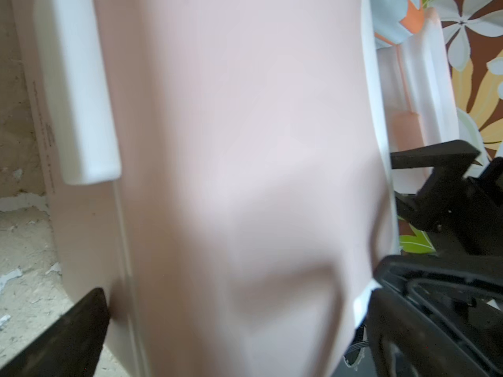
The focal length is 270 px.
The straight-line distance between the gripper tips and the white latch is 0.083 m.
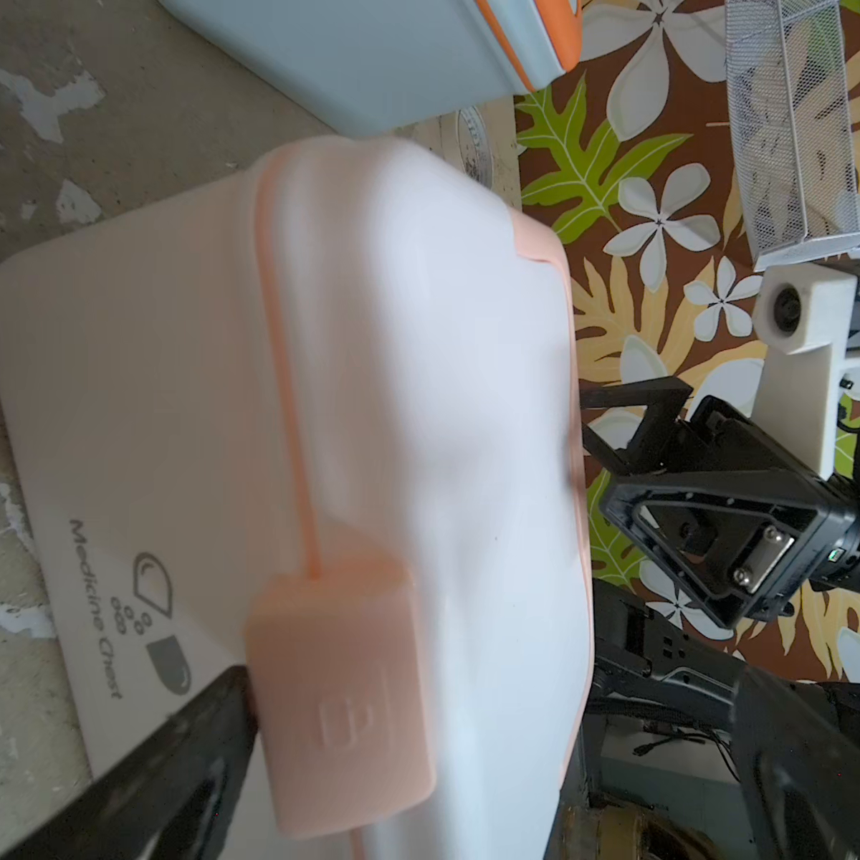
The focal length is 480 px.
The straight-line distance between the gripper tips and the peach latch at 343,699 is 0.029 m.
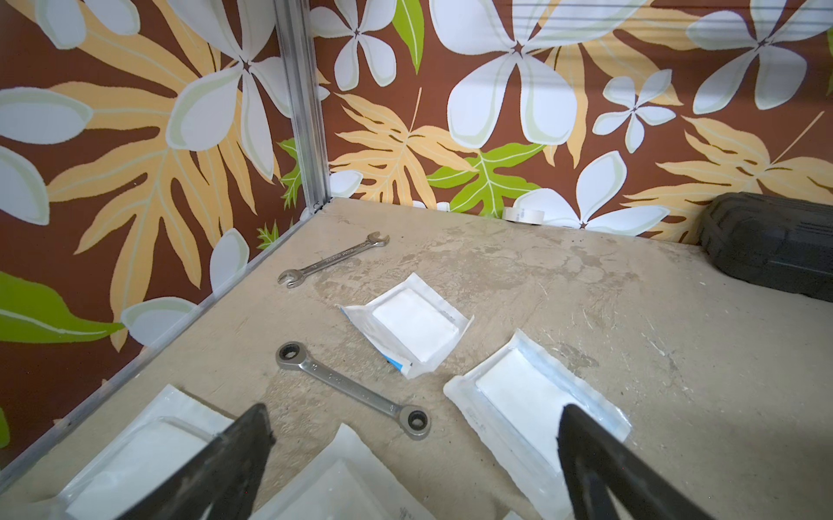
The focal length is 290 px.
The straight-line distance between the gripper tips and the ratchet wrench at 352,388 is 0.147 m.
